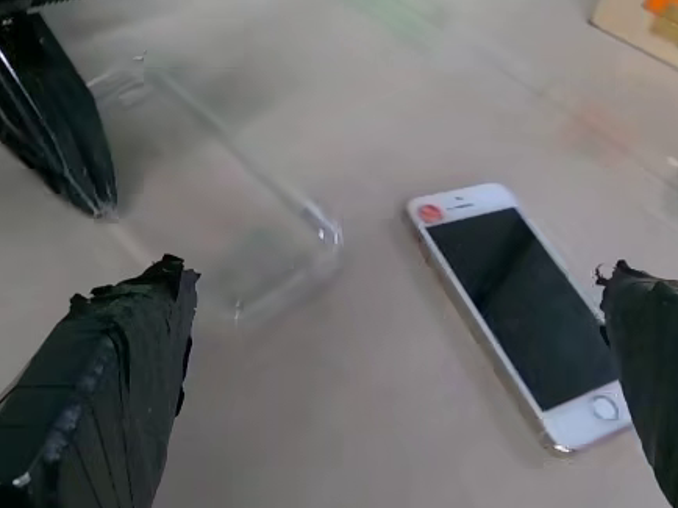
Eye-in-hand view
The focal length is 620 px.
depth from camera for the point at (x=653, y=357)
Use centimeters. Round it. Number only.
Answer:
9
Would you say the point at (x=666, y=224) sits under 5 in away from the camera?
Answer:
no
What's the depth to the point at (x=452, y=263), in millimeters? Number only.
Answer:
243
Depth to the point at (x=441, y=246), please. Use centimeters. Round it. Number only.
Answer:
25
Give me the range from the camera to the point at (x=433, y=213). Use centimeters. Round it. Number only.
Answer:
26
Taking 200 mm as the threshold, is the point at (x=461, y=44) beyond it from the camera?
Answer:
yes
